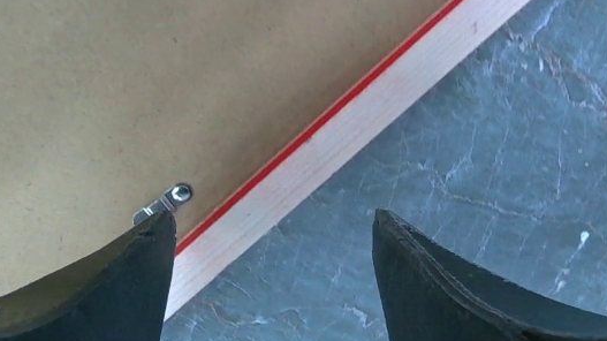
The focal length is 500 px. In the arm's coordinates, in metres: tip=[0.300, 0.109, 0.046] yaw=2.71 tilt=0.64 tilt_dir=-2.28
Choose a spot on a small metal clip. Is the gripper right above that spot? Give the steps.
Small metal clip: at (179, 192)
Where the gripper would land: (260, 197)
Error right in the image: about -0.027 m
Error up in the image: about 0.001 m
Image right, in the arm's axes = (cos(yaw), sin(yaw)) = (cos(2.71), sin(2.71)) = (-0.908, 0.418)
Image up, in the arm's axes = (-sin(yaw), cos(yaw)) = (-0.418, -0.908)
Move = error right * image right + error up * image up = -0.027 * (-0.908, 0.418) + 0.001 * (-0.418, -0.908) = (0.024, -0.012) m
Goal = tip + move = (0.300, 0.109) + (0.024, -0.012) = (0.324, 0.097) m
Length of the move = sqrt(0.024^2 + (-0.012)^2) = 0.027 m
Lined up (within 0.02 m)? 0.027 >= 0.02, so no
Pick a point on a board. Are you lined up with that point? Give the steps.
Board: at (73, 46)
Where the gripper would land: (260, 197)
Error right in the image: about -0.056 m
Error up in the image: about 0.050 m
Image right, in the arm's axes = (cos(yaw), sin(yaw)) = (cos(2.71), sin(2.71)) = (-0.908, 0.418)
Image up, in the arm's axes = (-sin(yaw), cos(yaw)) = (-0.418, -0.908)
Move = error right * image right + error up * image up = -0.056 * (-0.908, 0.418) + 0.050 * (-0.418, -0.908) = (0.030, -0.069) m
Goal = tip + move = (0.300, 0.109) + (0.030, -0.069) = (0.330, 0.040) m
Length of the move = sqrt(0.030^2 + (-0.069)^2) = 0.075 m
Lined up (within 0.02 m)? 0.075 >= 0.02, so no
